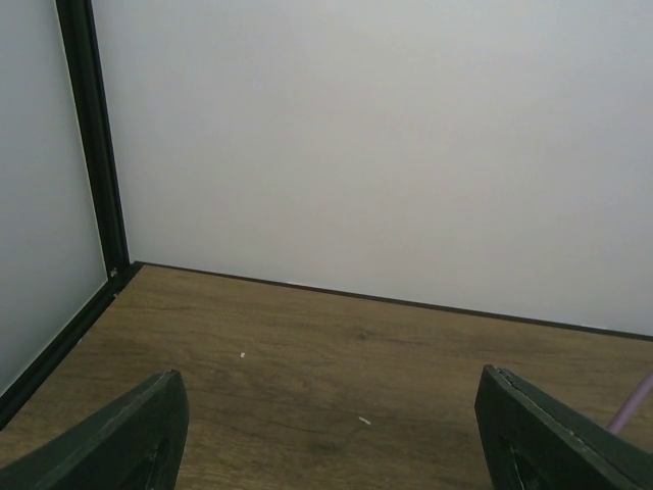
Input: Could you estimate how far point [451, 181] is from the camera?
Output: 60.7 cm.
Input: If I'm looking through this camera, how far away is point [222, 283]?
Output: 66.8 cm.
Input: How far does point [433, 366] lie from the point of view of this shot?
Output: 56.9 cm.
